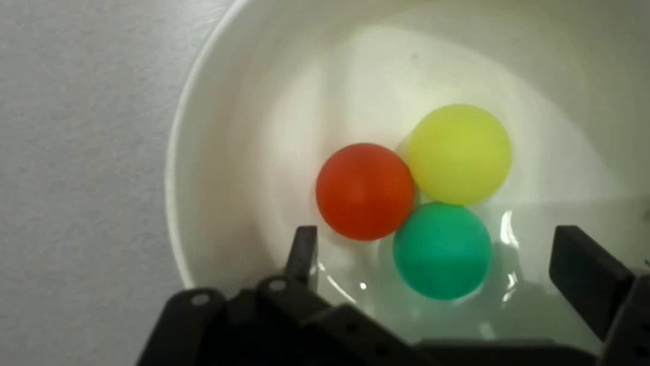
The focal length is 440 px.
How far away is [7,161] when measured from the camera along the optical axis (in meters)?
0.231

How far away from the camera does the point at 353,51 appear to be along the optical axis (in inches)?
7.07

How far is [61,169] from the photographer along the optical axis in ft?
0.748

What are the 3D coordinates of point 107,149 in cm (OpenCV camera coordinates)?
(-10.6, -1.6, 22.3)

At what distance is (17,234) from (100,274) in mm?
47

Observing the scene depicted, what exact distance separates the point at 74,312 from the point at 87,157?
0.283ft

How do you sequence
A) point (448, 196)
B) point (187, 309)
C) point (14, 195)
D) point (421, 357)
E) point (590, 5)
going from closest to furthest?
point (421, 357) < point (187, 309) < point (590, 5) < point (448, 196) < point (14, 195)

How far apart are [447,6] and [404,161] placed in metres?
0.061

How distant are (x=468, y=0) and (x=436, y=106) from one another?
4.3 centimetres

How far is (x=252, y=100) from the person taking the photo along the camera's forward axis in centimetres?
16.7

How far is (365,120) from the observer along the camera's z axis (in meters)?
0.192

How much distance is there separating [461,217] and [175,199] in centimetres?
10.6

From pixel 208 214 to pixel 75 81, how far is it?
114 mm

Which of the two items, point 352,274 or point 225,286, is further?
point 352,274

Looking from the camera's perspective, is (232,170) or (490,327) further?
(490,327)

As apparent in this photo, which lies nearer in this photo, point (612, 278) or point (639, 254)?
point (612, 278)

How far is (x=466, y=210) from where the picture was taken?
0.577 feet

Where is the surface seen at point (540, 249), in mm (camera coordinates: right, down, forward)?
(94, 29, 189)

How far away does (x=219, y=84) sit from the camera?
5.78 inches

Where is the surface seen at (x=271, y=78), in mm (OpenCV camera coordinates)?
(-20, -40, 168)

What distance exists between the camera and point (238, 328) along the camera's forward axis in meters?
0.112

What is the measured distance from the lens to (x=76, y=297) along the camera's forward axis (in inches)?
9.53

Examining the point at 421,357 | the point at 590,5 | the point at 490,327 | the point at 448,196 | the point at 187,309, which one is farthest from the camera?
the point at 490,327
